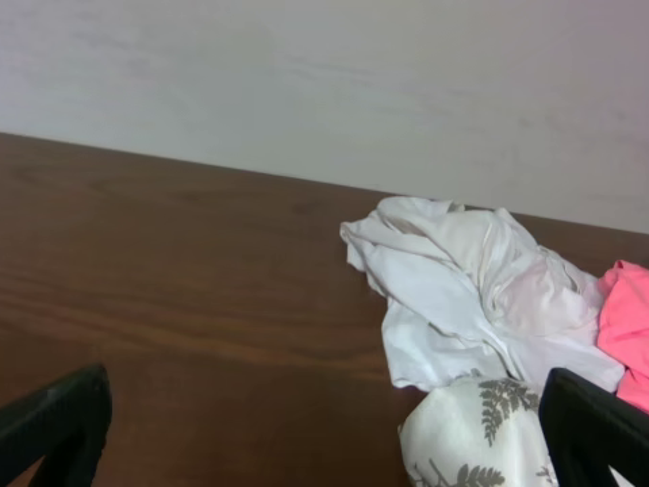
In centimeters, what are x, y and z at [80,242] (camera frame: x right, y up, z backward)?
(-23.0, 0.1, -41.0)

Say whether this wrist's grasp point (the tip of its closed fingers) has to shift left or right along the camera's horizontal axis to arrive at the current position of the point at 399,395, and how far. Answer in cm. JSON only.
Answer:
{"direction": "right", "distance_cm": 5.4}

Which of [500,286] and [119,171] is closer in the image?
[500,286]

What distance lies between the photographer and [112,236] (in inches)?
16.85

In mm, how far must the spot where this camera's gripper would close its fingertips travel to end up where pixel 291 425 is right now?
205

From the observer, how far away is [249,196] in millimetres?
550

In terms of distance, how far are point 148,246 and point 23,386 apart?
6.84 inches

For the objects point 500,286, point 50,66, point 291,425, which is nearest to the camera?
point 291,425

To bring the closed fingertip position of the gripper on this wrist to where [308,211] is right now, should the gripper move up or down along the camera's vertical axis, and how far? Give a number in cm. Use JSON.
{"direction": "up", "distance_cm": 7.3}

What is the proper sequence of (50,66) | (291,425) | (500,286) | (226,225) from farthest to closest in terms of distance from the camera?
(50,66) → (226,225) → (500,286) → (291,425)

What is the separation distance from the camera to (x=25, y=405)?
0.073 metres

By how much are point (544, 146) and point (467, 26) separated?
196mm

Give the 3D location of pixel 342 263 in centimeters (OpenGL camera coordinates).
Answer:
(1.9, -2.0, -45.6)

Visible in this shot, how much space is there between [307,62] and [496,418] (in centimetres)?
45.2

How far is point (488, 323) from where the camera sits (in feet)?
1.199

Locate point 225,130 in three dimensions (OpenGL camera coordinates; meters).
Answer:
(-0.134, 0.152, -0.590)

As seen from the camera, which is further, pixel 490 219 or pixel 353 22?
pixel 353 22

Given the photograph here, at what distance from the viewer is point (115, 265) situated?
0.390 meters

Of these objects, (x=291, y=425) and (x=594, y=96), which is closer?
(x=291, y=425)

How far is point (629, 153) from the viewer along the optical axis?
59.6 cm

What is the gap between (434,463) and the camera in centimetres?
23.9

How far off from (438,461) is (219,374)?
15.5 cm

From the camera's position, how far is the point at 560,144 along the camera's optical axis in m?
0.592

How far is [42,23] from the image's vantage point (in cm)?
52.6

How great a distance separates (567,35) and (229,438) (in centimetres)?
57.0

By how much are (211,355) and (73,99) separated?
44.5 cm

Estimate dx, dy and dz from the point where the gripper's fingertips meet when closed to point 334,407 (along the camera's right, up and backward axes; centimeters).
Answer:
(0.7, -7.7, -20.4)
